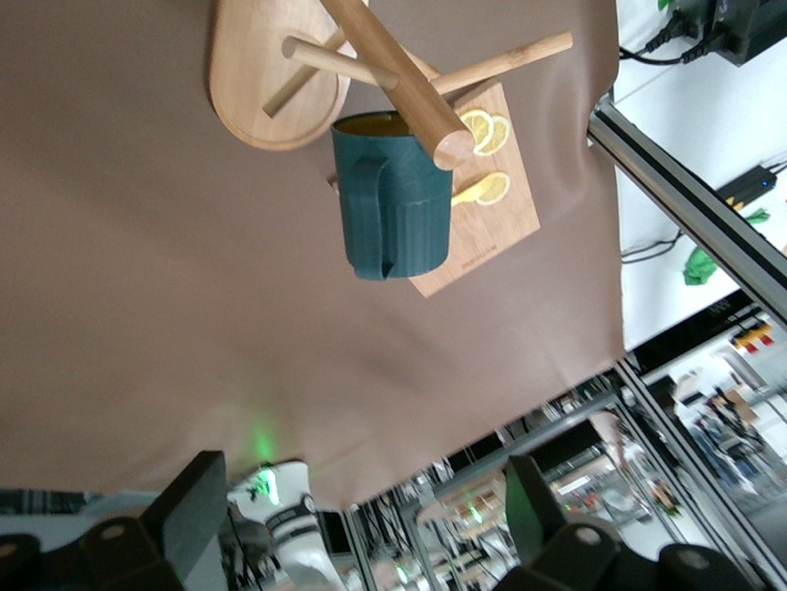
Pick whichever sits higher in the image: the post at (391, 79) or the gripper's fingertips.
The post at (391, 79)
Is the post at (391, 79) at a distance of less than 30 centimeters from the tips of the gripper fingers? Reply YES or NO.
YES
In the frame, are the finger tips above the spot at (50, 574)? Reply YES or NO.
YES
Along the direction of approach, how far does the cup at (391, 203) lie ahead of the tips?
Roughly 0.137 meters
